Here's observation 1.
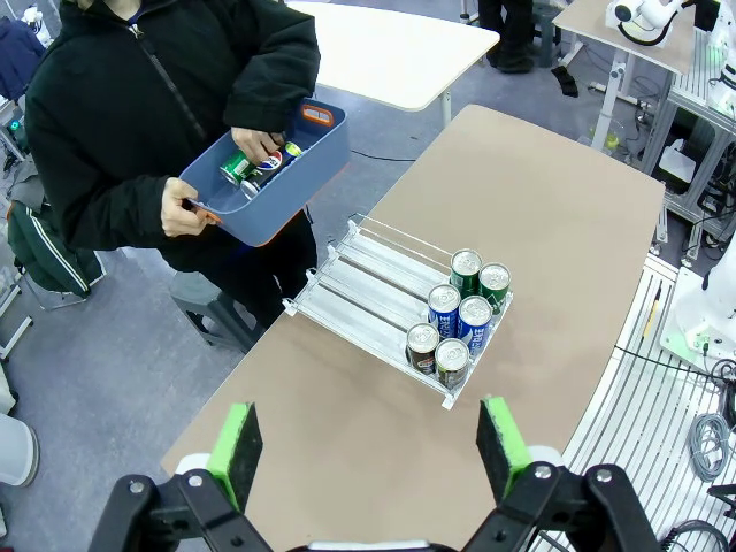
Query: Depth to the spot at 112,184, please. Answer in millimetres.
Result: 663 millimetres.
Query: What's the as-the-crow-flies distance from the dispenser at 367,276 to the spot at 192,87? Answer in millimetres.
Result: 506 millimetres.
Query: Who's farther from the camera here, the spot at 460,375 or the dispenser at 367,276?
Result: The dispenser at 367,276.
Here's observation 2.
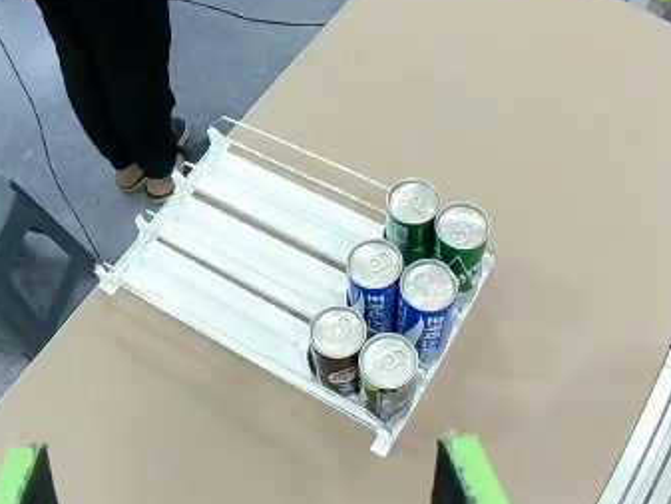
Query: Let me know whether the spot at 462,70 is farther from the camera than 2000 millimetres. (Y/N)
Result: N.
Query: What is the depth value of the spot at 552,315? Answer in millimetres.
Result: 767 millimetres.
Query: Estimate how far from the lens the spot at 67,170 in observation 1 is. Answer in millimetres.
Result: 584 millimetres.
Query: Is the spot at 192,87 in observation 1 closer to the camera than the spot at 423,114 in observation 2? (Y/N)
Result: Y.
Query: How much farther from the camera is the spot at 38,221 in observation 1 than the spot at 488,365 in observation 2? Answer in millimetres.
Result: 819 millimetres.
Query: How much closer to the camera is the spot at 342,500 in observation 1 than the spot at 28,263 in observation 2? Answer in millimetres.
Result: 1185 millimetres.
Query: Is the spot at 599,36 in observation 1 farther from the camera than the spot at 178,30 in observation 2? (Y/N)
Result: N.
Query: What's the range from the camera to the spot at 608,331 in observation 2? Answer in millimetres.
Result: 755 millimetres.
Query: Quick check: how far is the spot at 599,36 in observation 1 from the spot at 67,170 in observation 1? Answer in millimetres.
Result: 1764 millimetres.
